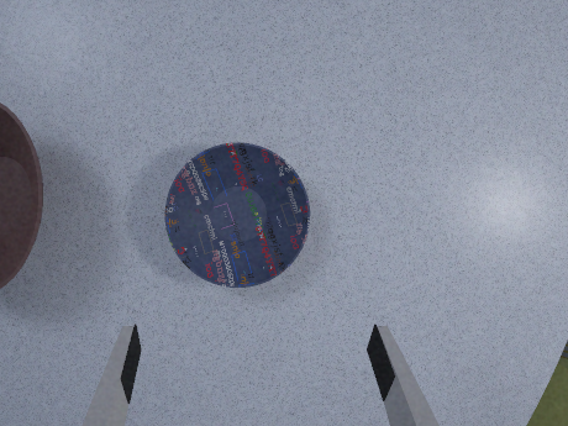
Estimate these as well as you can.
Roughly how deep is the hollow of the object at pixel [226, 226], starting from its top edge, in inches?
1.1

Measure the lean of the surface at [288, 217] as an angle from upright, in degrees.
49

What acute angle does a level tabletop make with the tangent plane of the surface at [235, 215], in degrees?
0

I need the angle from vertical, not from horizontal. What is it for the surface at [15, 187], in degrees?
90

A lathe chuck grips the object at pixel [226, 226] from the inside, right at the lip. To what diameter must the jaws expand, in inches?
4.2

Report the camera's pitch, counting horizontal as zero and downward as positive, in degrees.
85

